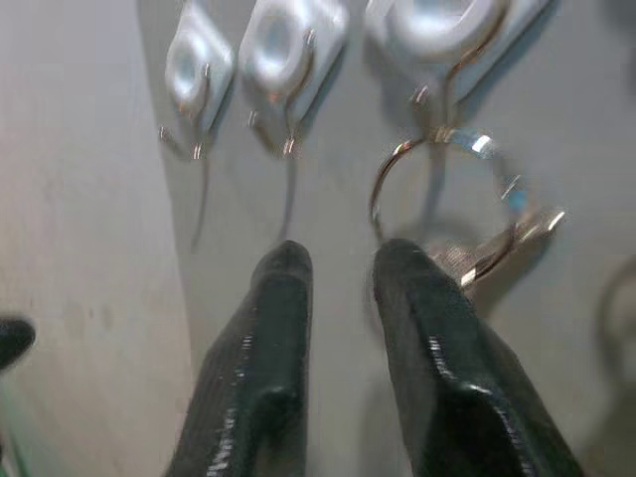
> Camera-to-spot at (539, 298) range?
Around 4.3 inches
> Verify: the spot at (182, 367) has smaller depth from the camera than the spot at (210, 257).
No
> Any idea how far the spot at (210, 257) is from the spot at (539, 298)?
Around 6.6 inches
